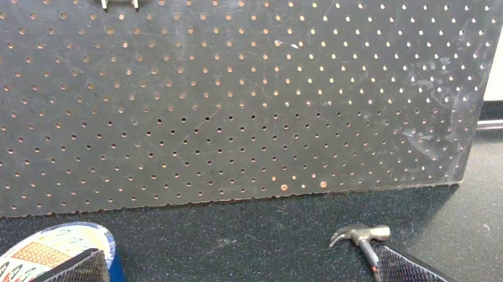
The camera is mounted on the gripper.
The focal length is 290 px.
<question>If the tape roll at <64, 239> slides left in the image, does the sideways gap between it and the small hammer at <361, 234> get smaller?</question>
<answer>no</answer>
<question>If I exchange the positions of the small hammer at <361, 234> and the tape roll at <64, 239>, which way does the tape roll at <64, 239> travel in this photo, right or left?</question>
<answer>right</answer>
